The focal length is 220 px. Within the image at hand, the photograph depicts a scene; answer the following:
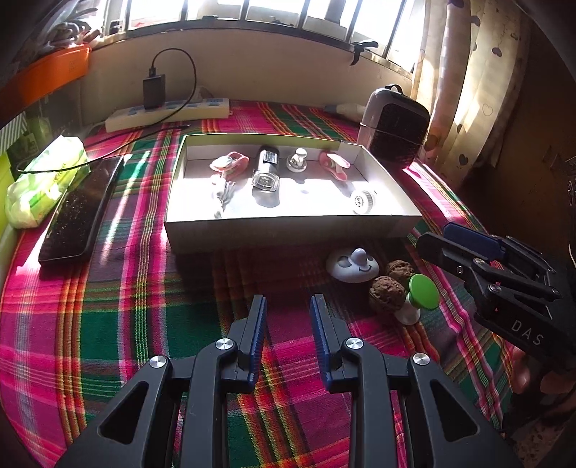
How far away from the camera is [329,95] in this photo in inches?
19.78

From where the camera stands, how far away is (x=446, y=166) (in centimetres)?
73.5

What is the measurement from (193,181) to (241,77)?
385mm

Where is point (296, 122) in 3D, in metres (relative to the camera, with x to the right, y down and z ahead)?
(0.018, -0.250, 0.404)

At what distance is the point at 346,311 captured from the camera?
0.159 metres

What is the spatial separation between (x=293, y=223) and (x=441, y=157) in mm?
910

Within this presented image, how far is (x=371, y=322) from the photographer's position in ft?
0.511

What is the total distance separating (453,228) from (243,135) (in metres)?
0.240

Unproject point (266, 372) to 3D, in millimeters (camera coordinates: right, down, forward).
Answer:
(-13, 78, 120)

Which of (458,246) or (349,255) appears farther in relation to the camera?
(349,255)

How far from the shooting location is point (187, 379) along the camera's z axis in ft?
0.205

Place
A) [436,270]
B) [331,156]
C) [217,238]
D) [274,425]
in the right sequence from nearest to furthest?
1. [274,425]
2. [217,238]
3. [436,270]
4. [331,156]

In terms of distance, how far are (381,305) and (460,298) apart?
133 mm

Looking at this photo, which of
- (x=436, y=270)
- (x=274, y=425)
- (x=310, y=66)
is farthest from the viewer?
(x=310, y=66)

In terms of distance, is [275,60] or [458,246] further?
[275,60]

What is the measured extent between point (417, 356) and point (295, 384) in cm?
8.2

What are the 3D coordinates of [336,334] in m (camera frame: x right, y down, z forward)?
(0.020, 0.037, 0.085)

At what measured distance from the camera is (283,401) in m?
0.109

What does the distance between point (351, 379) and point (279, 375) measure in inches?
2.79

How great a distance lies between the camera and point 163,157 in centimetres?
24.2

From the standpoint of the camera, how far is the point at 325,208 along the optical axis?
0.229 meters

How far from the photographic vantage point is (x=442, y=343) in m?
0.150

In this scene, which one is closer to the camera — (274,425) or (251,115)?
(274,425)
